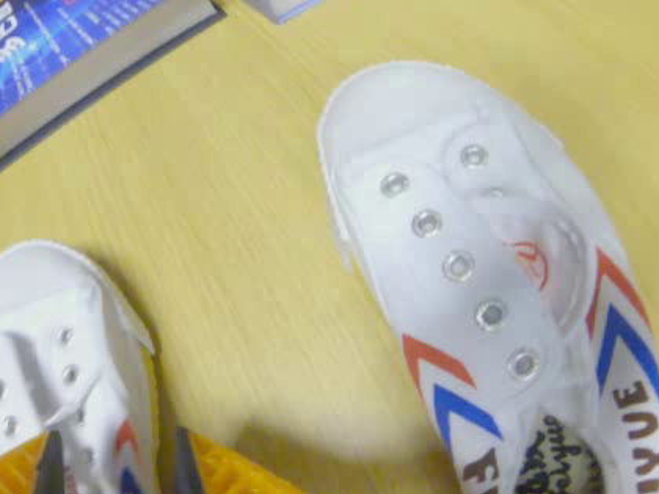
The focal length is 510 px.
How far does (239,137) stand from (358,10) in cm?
11.5

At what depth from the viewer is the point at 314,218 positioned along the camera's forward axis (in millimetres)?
222

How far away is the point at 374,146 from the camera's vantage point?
0.179m

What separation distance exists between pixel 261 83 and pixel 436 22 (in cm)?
10.6

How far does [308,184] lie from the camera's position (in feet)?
0.752

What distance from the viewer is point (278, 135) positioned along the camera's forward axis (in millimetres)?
243

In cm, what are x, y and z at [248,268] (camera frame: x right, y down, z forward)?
(-3.4, 1.1, 21.8)

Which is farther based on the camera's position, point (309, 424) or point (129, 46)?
point (129, 46)

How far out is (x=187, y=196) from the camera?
9.40 inches

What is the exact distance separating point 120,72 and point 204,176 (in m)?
0.115

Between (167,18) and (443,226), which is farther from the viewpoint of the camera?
(167,18)

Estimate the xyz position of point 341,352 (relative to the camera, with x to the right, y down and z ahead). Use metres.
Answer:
(0.006, 0.046, 0.198)

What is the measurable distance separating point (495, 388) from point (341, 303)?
0.275 feet

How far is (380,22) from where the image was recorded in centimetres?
26.0

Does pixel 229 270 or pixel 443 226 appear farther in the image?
pixel 229 270

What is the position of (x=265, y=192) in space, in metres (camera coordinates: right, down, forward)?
(-0.028, -0.028, 0.232)

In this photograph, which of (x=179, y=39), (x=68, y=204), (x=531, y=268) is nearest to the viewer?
(x=531, y=268)

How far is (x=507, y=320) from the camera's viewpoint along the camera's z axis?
14.1 centimetres

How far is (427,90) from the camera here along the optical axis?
185 mm

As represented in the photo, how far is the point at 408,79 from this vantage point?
188mm

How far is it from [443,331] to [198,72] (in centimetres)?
21.5

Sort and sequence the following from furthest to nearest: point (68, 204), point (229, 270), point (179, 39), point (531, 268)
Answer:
point (179, 39) → point (68, 204) → point (229, 270) → point (531, 268)

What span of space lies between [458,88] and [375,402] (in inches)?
5.30
